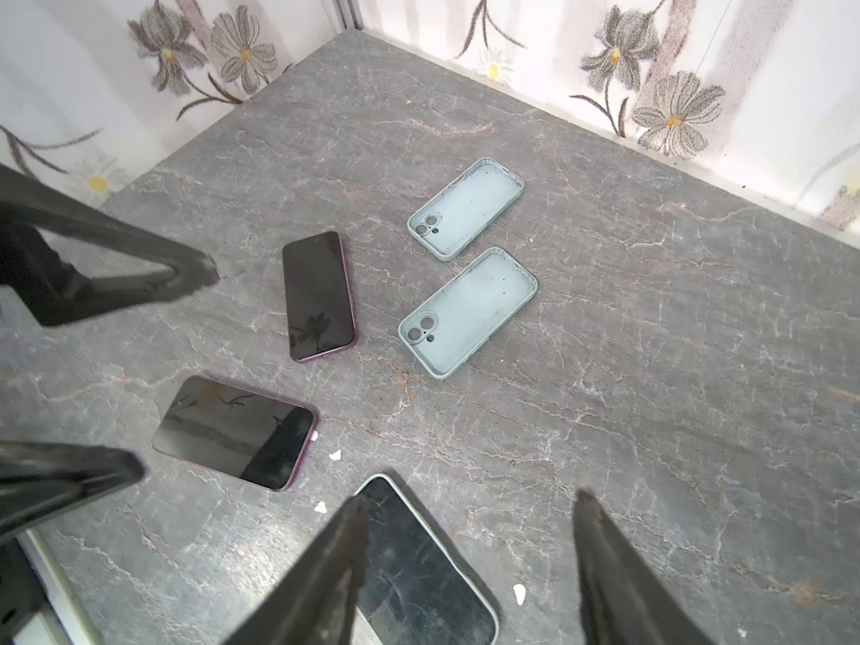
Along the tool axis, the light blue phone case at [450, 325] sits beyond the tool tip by 0.28 meters.
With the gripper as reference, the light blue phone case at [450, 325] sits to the left.
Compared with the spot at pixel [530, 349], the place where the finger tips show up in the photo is lower.
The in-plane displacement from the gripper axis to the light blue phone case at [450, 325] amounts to 0.01 meters to the left and 0.10 meters down.
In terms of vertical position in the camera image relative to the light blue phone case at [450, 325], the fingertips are further down.
